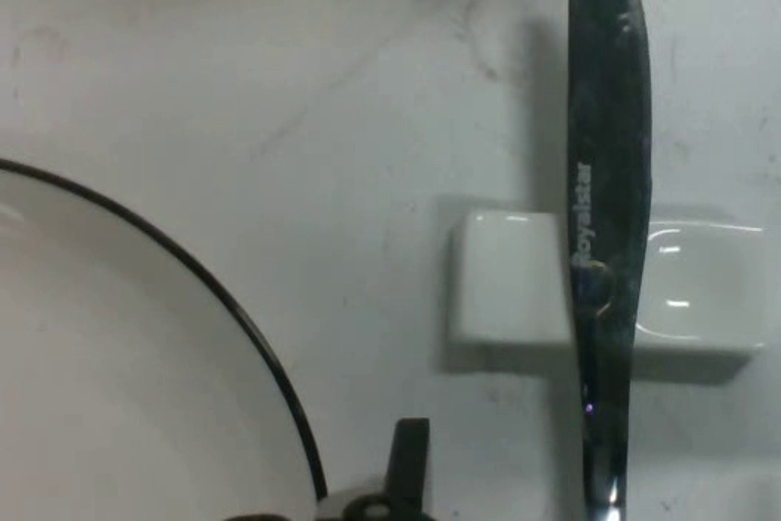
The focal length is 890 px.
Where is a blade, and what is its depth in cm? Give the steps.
Location: (610, 68)
Edge pixels: (571, 258), (644, 258)
Size in pixels = 644 - 571 = 73 px
Physical size ≈ 1.6 cm
Distance = focal length × physical size / size in pixels = 890 × 1.6 / 73 = 19.5 cm
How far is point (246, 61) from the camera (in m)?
0.218
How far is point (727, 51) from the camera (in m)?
0.221
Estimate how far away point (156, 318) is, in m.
0.206
